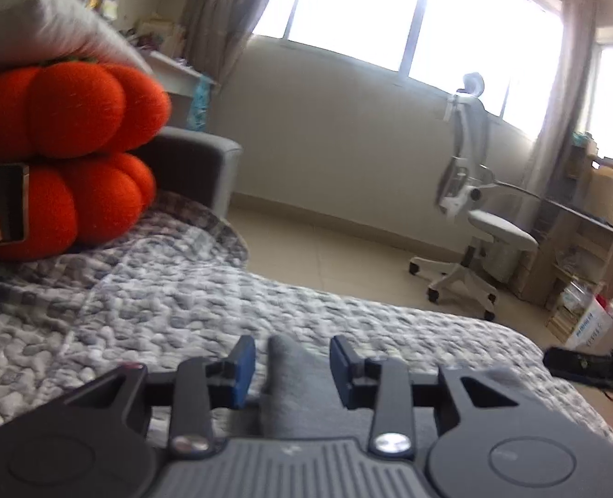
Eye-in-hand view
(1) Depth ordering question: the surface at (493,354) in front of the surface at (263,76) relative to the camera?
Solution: Yes.
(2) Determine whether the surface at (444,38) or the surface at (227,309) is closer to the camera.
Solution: Looks like the surface at (227,309).
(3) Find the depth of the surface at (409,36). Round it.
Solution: Approximately 182 cm.
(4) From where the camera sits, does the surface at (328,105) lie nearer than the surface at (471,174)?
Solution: No.
